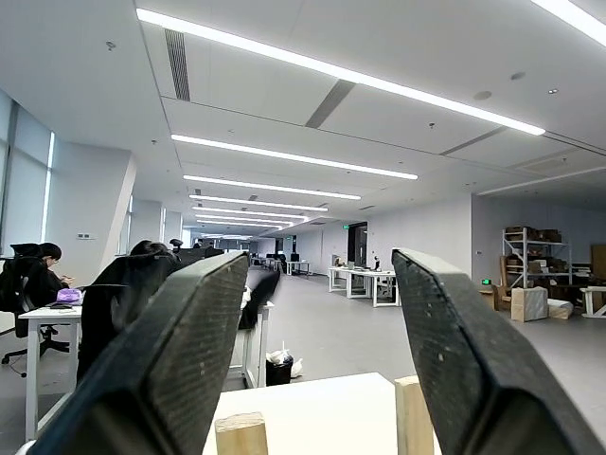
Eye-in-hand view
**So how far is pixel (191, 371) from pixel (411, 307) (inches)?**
2.4 in

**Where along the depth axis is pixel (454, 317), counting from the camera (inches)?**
2.4 in

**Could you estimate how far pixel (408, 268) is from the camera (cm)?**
8.5 cm

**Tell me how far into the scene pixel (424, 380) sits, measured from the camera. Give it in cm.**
7.5 cm

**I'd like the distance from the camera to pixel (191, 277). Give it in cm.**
7.1 cm

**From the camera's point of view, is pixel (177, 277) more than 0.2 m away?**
no

